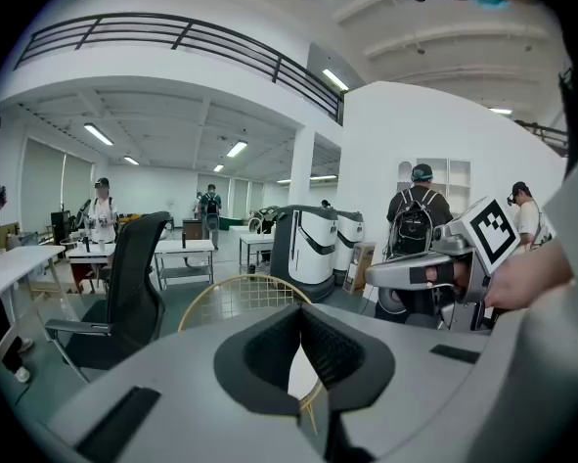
What's the distance from my viewpoint to the point at (168,295)?
Answer:
~4.4 ft
Which is the far one, the point at (200,182) or the point at (200,224)?
Answer:
the point at (200,182)
If I'm looking through this camera, how far away is the point at (385,236)?
Answer:
~5.9 ft
distance camera the point at (209,141)
Answer:
~10.3 ft
What's the camera depth reading for the point at (400,119)?
Answer:
~4.9 ft
Tell me if the point at (194,149) is nearer to the camera than 21 ft. (yes/no)
Answer:
yes
